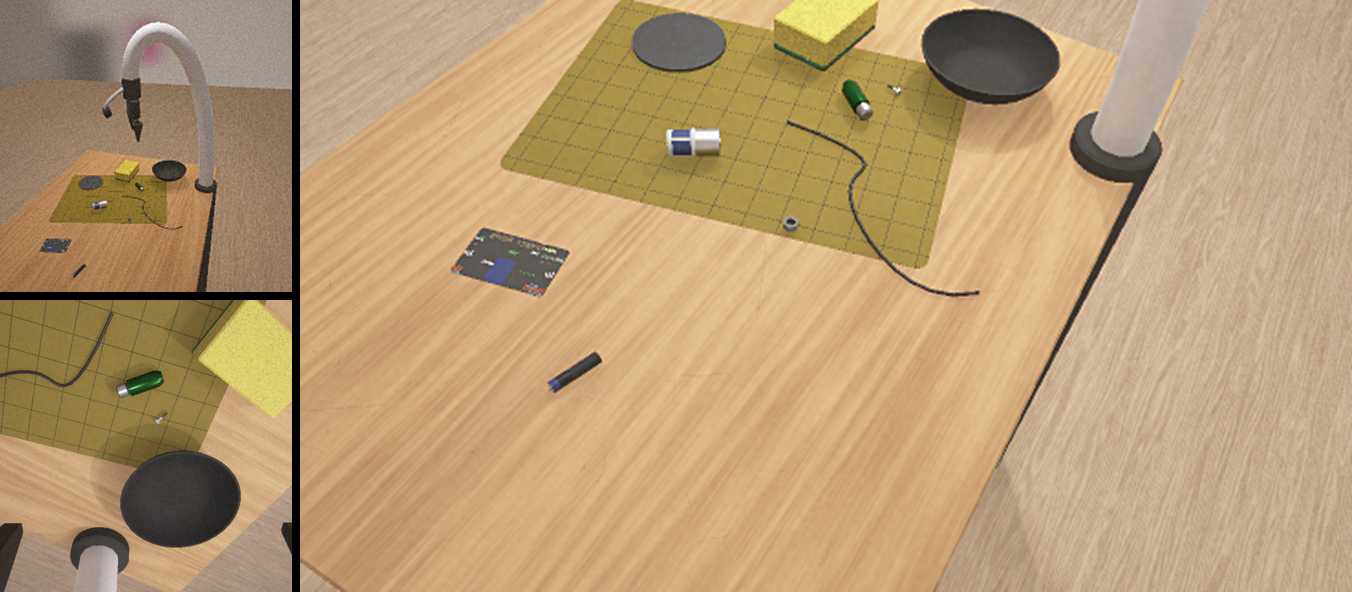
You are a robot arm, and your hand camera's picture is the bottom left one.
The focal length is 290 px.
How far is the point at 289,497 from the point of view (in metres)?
1.29

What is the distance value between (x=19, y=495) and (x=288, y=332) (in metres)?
0.38

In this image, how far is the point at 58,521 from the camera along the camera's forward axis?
0.43 m

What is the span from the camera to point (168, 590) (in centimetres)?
50.7

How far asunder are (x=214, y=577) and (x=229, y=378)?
1.44 meters

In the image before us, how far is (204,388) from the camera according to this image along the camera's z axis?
34.6cm

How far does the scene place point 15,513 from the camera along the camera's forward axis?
0.42 meters

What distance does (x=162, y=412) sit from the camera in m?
0.36

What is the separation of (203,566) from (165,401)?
0.29 meters

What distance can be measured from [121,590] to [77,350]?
4.887 ft

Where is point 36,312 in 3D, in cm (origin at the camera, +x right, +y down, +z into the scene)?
(-11.4, -13.8, 30.0)

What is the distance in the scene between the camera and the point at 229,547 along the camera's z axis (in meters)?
1.42

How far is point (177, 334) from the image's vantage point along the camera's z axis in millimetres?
317

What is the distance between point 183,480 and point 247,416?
11.6 centimetres

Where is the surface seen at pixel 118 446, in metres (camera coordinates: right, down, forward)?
(-0.036, 0.001, 0.376)

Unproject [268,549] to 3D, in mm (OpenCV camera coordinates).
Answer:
(582, 493, 1431)

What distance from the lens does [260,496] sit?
16.57 inches
